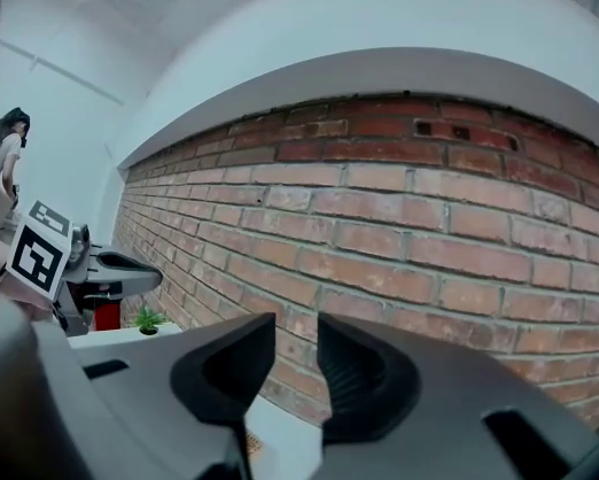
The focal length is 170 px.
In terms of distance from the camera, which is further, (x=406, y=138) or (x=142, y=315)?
(x=142, y=315)

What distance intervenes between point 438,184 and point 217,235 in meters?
0.512

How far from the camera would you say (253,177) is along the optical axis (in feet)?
1.370

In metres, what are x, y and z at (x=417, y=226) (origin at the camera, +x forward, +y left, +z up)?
(0.251, -0.191, 0.019)

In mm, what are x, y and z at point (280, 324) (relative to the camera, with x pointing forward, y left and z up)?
(330, 37, -170)

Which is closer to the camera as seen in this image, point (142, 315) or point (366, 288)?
point (366, 288)

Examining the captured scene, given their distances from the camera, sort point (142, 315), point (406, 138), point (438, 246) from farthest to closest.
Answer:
1. point (142, 315)
2. point (406, 138)
3. point (438, 246)

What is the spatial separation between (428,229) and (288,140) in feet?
1.169

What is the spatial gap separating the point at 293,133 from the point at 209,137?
0.400 meters

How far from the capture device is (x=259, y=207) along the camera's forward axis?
395 mm

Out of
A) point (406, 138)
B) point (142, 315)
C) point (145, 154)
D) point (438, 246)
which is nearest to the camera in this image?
point (438, 246)

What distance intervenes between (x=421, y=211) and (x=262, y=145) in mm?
406

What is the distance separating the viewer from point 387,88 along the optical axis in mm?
242

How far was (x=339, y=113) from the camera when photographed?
1.096 ft

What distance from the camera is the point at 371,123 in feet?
0.984

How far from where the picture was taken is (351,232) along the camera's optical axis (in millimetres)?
297

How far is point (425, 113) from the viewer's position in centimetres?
25.1

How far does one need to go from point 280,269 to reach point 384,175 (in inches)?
10.56

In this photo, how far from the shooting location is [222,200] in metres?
0.460

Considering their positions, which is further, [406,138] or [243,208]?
[243,208]

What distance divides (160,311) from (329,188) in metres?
0.762

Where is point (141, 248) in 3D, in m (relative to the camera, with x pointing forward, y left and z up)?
(0.723, 0.829, -0.058)

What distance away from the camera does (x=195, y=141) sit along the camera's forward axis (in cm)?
60.6
